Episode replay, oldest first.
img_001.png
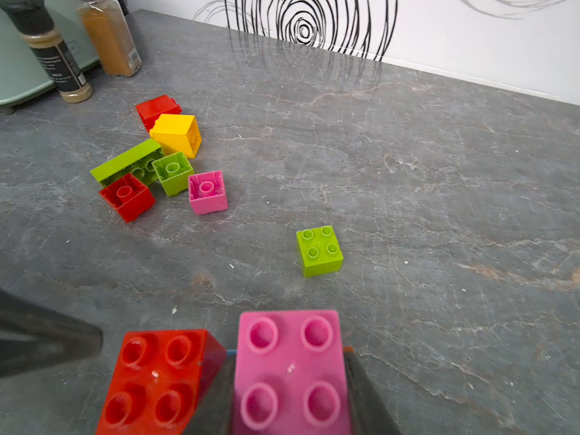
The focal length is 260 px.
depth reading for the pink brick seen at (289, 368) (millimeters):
73
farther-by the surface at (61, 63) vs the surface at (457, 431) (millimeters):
163
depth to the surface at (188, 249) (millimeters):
231
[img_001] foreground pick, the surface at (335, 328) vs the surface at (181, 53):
surface at (335, 328)
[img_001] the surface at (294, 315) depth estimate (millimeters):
81
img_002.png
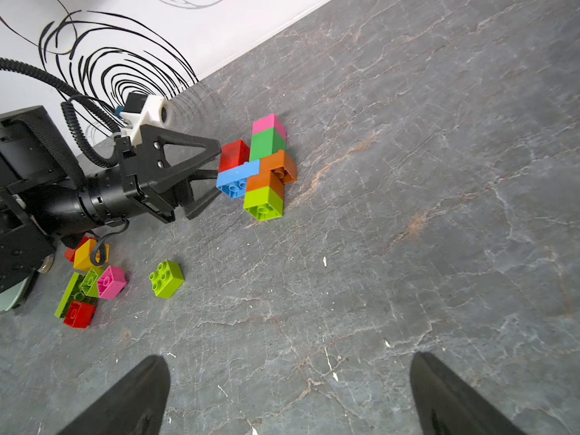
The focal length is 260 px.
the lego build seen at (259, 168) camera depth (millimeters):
295
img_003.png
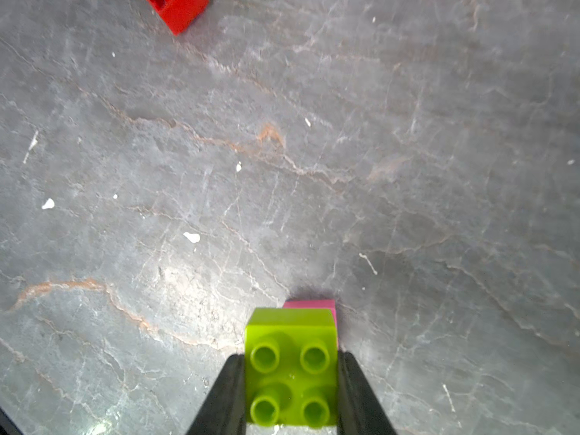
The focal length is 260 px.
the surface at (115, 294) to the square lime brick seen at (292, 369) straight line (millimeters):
160
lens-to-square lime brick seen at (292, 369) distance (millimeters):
82
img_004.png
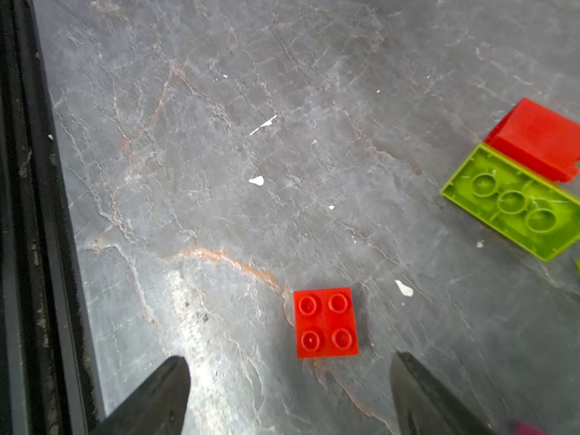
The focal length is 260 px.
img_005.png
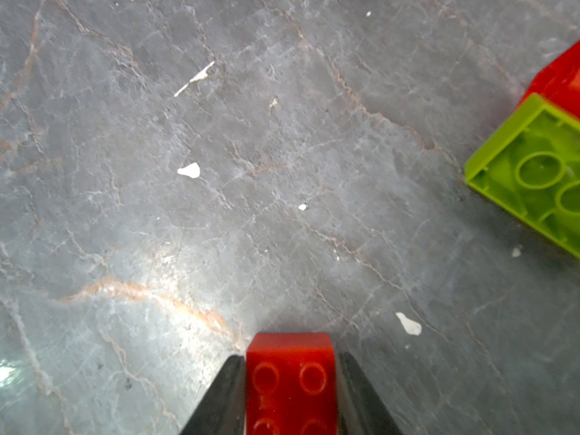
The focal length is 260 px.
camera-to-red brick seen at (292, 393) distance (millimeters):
88
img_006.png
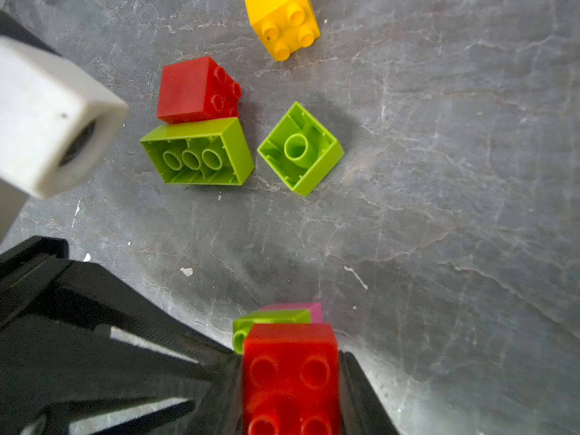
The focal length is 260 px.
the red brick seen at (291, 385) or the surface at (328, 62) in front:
red brick seen at (291, 385)
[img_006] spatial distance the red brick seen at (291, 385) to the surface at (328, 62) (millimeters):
157
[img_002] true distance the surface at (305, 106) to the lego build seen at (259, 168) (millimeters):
112
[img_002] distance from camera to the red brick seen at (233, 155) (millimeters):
326
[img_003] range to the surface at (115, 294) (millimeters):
183
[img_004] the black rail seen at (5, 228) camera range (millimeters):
190
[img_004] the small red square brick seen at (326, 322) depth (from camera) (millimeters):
138
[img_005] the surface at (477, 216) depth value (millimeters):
114
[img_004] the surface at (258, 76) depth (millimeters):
218
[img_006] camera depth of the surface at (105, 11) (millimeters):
256
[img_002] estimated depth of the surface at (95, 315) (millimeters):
397
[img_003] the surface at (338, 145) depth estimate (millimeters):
165
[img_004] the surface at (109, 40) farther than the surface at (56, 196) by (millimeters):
44
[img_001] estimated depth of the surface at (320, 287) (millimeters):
212
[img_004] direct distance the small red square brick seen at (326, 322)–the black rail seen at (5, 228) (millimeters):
239
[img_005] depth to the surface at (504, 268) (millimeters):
110
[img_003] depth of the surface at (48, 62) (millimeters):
197
